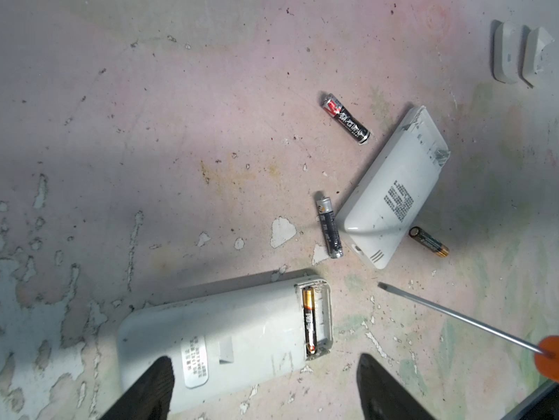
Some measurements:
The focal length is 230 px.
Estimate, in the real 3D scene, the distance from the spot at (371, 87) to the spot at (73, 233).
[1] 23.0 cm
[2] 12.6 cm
[1] 23.0 cm
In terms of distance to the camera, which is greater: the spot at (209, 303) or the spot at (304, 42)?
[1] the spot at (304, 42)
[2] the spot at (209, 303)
[1] the spot at (304, 42)
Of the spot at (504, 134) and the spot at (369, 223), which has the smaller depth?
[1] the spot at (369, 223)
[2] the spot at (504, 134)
[1] the spot at (369, 223)
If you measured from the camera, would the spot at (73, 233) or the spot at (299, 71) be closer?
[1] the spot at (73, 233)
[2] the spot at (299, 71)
[1] the spot at (73, 233)
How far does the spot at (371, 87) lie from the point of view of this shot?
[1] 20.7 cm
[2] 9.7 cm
[1] 20.7 cm
